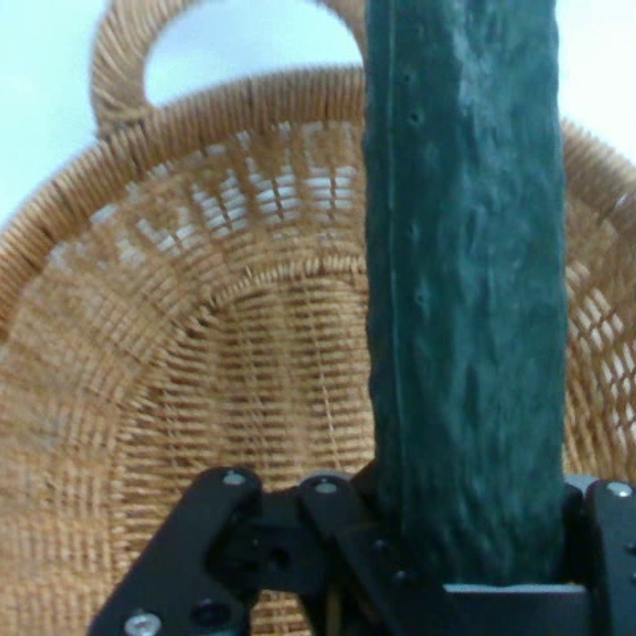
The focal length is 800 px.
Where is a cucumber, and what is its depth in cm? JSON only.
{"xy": [463, 135], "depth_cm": 12.2}
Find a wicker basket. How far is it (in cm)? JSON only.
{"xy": [157, 327], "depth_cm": 32.6}
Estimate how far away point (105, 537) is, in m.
0.304
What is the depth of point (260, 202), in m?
0.318
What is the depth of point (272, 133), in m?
0.298
